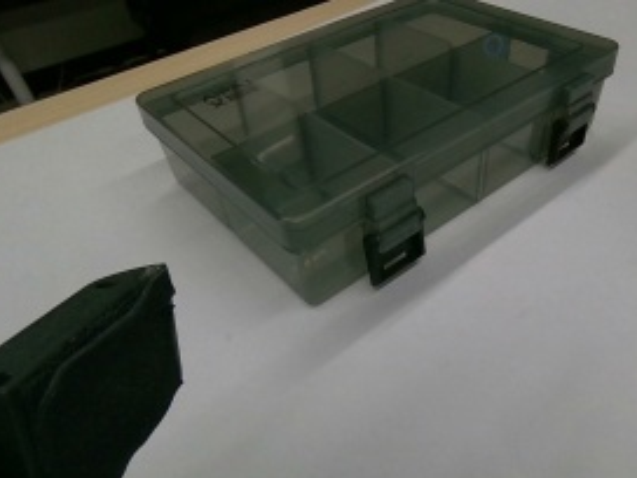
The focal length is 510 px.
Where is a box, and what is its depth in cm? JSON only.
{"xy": [343, 137], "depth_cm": 20.7}
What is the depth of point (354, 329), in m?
0.192
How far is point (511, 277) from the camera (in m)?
0.207
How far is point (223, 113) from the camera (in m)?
0.224
